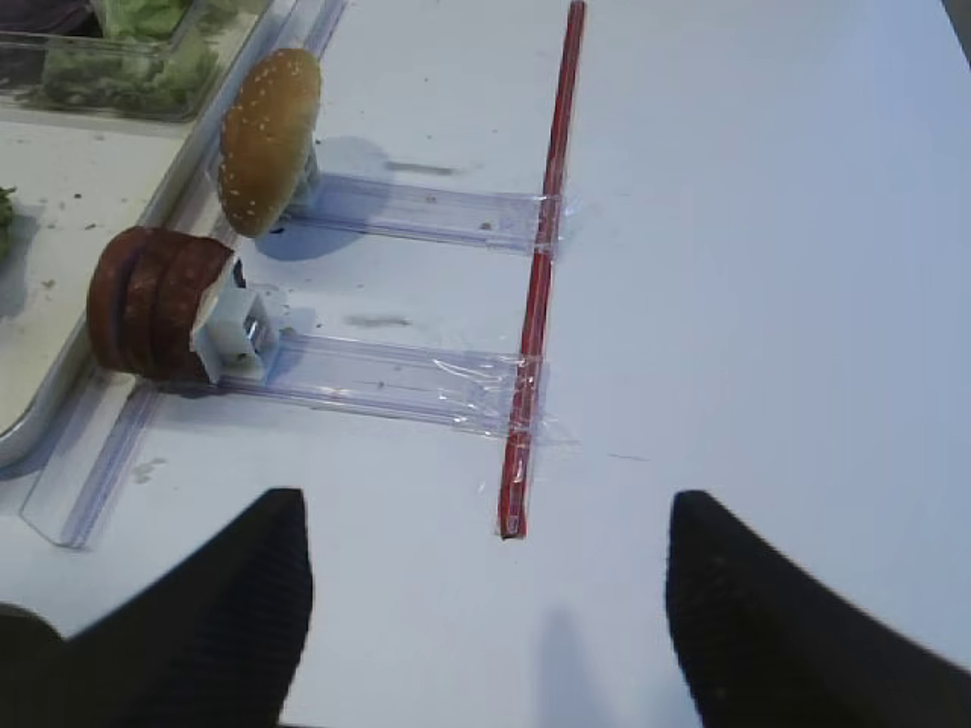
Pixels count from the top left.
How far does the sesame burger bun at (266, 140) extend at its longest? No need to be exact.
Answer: 88 mm.
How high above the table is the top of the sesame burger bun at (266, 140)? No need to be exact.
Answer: 84 mm.
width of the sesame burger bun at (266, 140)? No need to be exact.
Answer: 43 mm.
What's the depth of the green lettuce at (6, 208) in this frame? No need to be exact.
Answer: 365 mm.
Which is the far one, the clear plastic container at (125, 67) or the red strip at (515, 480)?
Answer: The clear plastic container.
